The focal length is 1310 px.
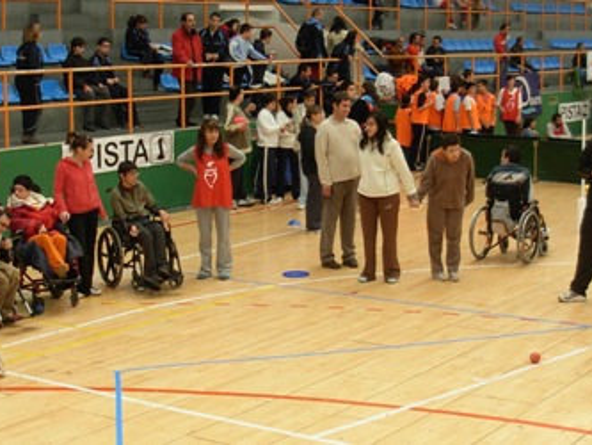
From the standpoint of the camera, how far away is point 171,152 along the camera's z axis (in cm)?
1798

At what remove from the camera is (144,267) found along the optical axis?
40.9 feet

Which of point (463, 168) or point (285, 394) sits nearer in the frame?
point (285, 394)

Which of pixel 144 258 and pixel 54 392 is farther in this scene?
pixel 144 258

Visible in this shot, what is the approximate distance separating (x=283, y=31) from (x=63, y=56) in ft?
20.6

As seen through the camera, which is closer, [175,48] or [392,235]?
[392,235]

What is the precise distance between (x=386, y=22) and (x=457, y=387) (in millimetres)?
20324

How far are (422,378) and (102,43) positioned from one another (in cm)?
1033

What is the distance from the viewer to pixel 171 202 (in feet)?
59.2

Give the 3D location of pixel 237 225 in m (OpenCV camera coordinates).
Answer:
(-0.76, 0.03, 16.89)

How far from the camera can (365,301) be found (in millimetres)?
12221

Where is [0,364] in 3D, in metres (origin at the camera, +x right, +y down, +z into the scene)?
(-2.16, 1.04, 9.50)

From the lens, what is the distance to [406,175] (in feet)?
42.1

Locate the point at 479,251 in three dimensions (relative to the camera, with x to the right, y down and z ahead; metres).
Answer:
(2.03, 0.33, 14.65)

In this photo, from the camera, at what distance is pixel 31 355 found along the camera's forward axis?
33.5 ft

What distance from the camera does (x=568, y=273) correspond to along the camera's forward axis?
13542 millimetres

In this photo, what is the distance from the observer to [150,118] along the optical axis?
1993 centimetres

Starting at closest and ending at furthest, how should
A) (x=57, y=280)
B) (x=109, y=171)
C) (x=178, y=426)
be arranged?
(x=178, y=426) < (x=57, y=280) < (x=109, y=171)

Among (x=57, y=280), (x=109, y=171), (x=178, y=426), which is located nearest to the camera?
(x=178, y=426)

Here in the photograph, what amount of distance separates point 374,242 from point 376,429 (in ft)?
16.3

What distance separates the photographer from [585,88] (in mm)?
29951

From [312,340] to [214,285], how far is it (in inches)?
101

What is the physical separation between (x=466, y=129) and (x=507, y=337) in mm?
11311
